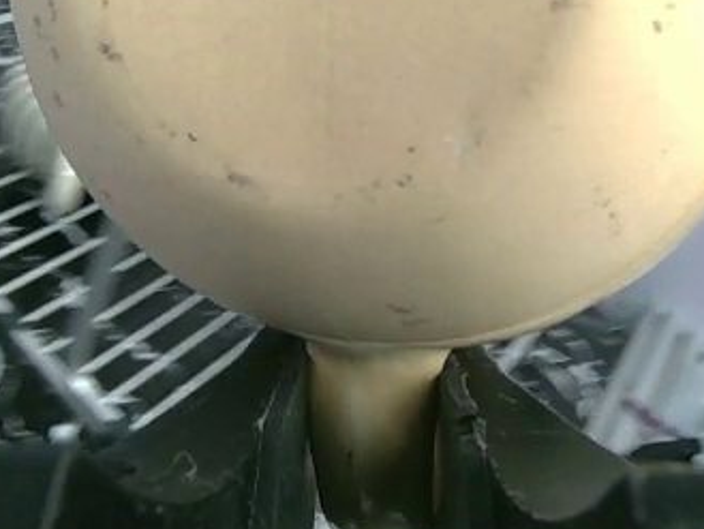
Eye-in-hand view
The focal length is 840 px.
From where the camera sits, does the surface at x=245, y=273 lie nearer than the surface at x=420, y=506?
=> Yes.
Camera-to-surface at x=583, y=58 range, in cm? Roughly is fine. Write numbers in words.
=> Seven centimetres.
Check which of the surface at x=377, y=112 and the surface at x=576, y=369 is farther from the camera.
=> The surface at x=576, y=369.
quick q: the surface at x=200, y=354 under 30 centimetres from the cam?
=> No.
